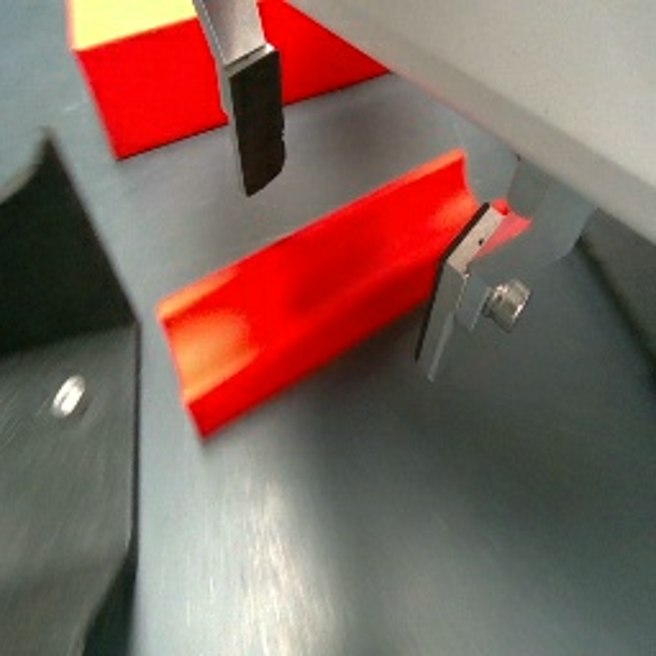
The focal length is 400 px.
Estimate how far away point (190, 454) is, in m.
0.152
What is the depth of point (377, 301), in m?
0.163
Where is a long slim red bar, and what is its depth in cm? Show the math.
Location: (252, 329)
Edges: (177, 372), (475, 201)
Size in the image = √((475 - 177)² + (372 - 201)²) = 344 px
Physical size ≈ 15.0 cm
Depth = focal length × physical size / size in the image = 400 × 15.0 / 344 = 17.4 cm
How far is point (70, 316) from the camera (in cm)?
15.9
